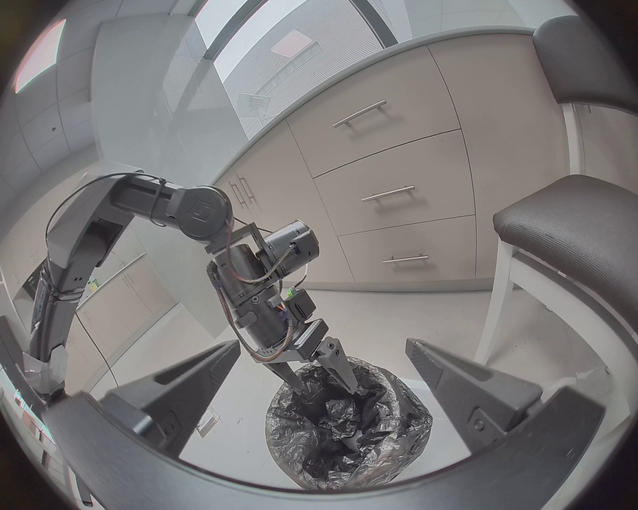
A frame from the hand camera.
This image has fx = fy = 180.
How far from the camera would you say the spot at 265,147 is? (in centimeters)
56.7
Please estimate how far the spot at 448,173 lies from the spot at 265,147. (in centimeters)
59.2
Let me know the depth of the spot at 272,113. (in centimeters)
100.1
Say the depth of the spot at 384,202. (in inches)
19.2
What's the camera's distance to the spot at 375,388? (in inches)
9.6
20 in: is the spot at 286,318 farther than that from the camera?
no
